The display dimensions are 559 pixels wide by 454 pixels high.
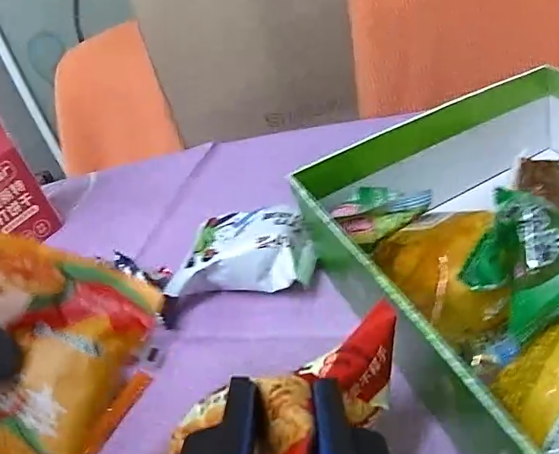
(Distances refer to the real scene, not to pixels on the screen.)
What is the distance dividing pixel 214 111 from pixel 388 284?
0.762 meters

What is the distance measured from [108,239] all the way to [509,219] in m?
0.363

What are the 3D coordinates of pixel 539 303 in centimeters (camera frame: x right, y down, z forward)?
(8.4, 2.3, 13.3)

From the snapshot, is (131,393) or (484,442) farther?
(131,393)

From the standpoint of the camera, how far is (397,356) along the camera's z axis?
202 mm

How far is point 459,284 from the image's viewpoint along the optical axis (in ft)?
0.536

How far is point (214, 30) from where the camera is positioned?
0.779 meters

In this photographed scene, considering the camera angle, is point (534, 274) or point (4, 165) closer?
point (534, 274)

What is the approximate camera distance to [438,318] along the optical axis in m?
0.166

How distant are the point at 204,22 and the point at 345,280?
690 millimetres

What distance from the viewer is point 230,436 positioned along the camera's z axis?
90 millimetres

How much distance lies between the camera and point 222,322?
0.920 feet

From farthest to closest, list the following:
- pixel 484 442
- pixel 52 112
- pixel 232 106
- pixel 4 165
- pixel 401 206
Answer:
pixel 52 112 > pixel 232 106 > pixel 4 165 > pixel 401 206 > pixel 484 442

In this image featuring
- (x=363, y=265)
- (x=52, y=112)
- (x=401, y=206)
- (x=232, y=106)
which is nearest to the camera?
(x=363, y=265)

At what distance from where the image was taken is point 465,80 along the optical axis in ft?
1.988

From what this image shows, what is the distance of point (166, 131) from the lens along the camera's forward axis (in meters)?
0.931

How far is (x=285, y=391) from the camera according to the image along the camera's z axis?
0.115 meters

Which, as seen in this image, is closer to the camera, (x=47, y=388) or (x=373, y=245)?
(x=47, y=388)

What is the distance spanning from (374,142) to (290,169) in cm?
15.3

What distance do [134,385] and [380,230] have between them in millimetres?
165

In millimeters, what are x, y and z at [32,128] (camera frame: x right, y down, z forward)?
(-853, -358, 1444)

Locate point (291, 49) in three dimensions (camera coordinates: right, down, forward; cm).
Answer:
(2.1, -30.9, 77.1)

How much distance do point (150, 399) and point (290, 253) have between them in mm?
116
